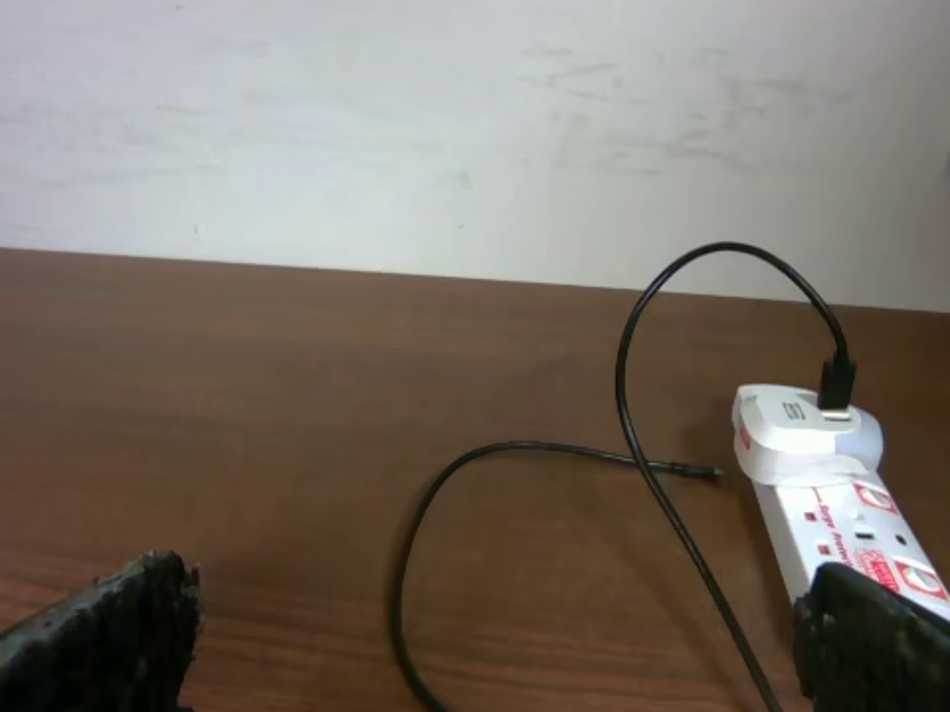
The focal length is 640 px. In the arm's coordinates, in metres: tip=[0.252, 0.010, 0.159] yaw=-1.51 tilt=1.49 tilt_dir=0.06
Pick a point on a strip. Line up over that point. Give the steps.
Strip: at (857, 534)
Going straight down, the gripper lands: below the image
Offset right in the image ≈ 0.173 m
Offset up in the image ≈ 0.164 m
Image right, in the arm's axes = (cos(yaw), sin(yaw)) = (cos(-1.51), sin(-1.51)) = (0.061, -0.998)
Image up, in the arm's axes = (-sin(yaw), cos(yaw)) = (0.998, 0.061)
Move = offset right * image right + offset up * image up = 0.173 * (0.061, -0.998) + 0.164 * (0.998, 0.061) = (0.174, -0.163) m
New position = tip + move = (0.252, 0.010) + (0.174, -0.163) = (0.426, -0.153) m
Distance to move = sqrt(0.174^2 + (-0.163)^2) = 0.238 m
Lined up to begin with (within 0.02 m)? 0.238 >= 0.02, so no
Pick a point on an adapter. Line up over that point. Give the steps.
Adapter: at (806, 430)
Going straight down, the gripper lands: below the image
Offset right in the image ≈ 0.157 m
Offset up in the image ≈ 0.205 m
Image right, in the arm's axes = (cos(yaw), sin(yaw)) = (cos(-1.51), sin(-1.51)) = (0.061, -0.998)
Image up, in the arm's axes = (-sin(yaw), cos(yaw)) = (0.998, 0.061)
Move = offset right * image right + offset up * image up = 0.157 * (0.061, -0.998) + 0.205 * (0.998, 0.061) = (0.214, -0.144) m
New position = tip + move = (0.252, 0.010) + (0.214, -0.144) = (0.466, -0.134) m
Distance to move = sqrt(0.214^2 + (-0.144)^2) = 0.258 m
Lined up to begin with (within 0.02 m)? 0.258 >= 0.02, so no
